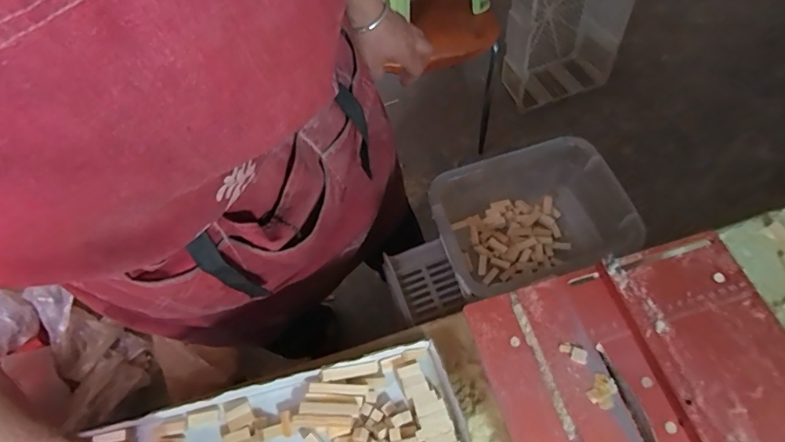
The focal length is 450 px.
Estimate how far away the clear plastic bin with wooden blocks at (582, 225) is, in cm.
62.3
